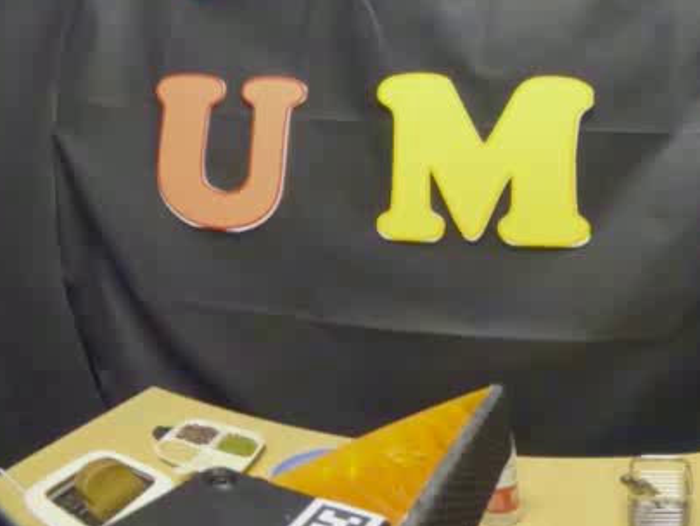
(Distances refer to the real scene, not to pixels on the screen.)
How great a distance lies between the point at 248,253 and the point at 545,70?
66.6cm

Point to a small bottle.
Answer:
(507, 495)

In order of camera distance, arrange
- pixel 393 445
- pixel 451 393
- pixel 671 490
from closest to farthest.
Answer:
pixel 393 445 → pixel 671 490 → pixel 451 393

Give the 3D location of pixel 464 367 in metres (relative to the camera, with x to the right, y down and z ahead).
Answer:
(0.188, 0.211, 0.973)

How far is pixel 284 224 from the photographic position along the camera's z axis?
1035 millimetres

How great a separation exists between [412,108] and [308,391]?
63.8 centimetres

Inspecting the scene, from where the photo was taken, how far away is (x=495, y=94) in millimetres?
858

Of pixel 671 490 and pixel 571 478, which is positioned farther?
pixel 571 478

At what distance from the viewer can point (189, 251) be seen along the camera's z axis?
1099mm

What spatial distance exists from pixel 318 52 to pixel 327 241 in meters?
0.379

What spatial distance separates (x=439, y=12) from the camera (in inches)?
33.89

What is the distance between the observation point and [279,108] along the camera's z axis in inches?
39.67

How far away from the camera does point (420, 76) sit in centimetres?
89.7

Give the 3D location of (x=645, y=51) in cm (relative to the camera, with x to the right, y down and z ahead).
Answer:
(46.8, -40.2, 75.4)

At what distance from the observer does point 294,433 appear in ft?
3.161

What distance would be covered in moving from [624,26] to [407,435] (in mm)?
903

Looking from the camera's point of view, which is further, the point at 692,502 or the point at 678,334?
the point at 678,334

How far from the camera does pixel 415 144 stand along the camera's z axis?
92.8 centimetres

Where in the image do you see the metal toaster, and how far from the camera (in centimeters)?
[659, 497], 56.6 centimeters
